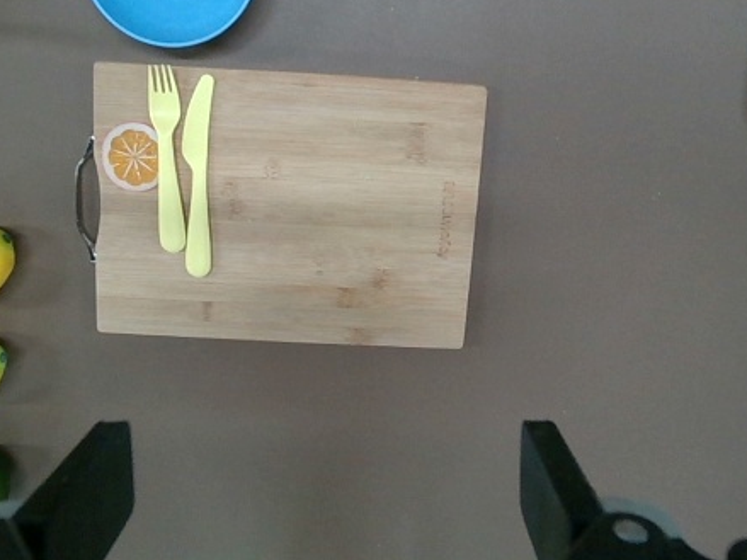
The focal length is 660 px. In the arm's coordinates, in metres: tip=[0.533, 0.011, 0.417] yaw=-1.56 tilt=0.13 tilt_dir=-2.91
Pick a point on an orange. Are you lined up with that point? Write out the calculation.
Orange: pixel (128, 162)
Going straight down, the gripper lands at: (343, 157)
Error right in the image ≈ -0.181 m
Error up in the image ≈ 0.001 m
Image right, in the arm's axes = (cos(yaw), sin(yaw)) = (cos(-1.56), sin(-1.56)) = (0.011, -1.000)
Image up, in the arm's axes = (-sin(yaw), cos(yaw)) = (1.000, 0.011)
Move = error right · image right + error up · image up = -0.181 · (0.011, -1.000) + 0.001 · (1.000, 0.011) = (-0.001, 0.181) m
Goal = tip + move = (0.533, 0.011) + (-0.001, 0.181) = (0.532, 0.192) m
Length of the move = √((-0.001)² + 0.181²) = 0.181 m
Lined up (within 0.02 m)? 0.181 ≥ 0.02, so no
